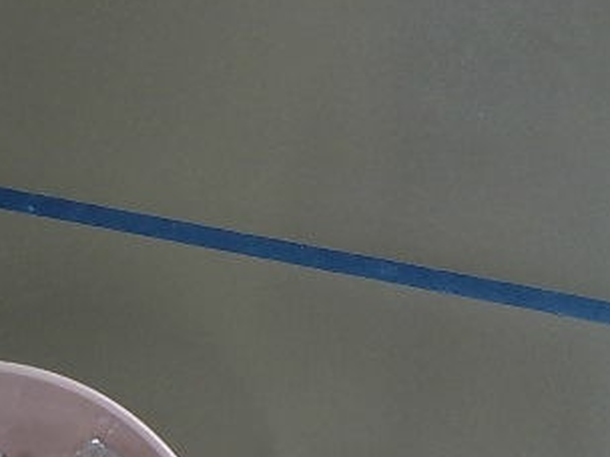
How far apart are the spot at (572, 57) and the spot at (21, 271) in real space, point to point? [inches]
Looks like 10.9 inches.

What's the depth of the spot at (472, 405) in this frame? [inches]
Close to 15.7 inches.

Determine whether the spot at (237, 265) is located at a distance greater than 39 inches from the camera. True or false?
False

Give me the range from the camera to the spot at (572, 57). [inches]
The spot at (572, 57) sits about 17.3 inches away.

